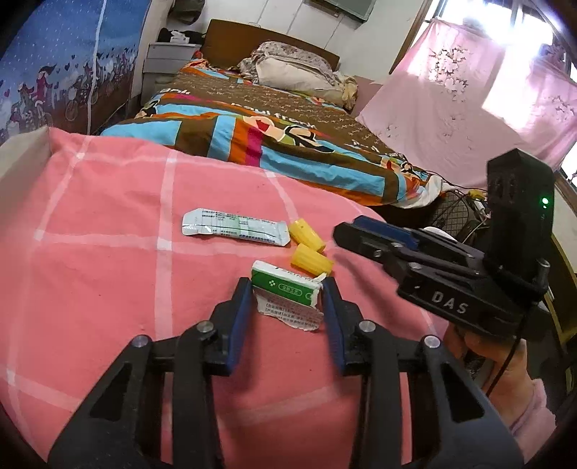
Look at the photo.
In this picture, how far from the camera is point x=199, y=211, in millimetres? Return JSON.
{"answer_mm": 150}
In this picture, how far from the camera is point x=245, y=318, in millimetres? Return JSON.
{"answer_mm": 94}
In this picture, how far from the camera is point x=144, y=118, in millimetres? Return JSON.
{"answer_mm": 384}
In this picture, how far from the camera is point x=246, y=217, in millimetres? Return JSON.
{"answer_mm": 166}
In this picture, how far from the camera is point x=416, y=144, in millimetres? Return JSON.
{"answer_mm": 1182}
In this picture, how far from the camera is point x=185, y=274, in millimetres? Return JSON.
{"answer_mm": 118}
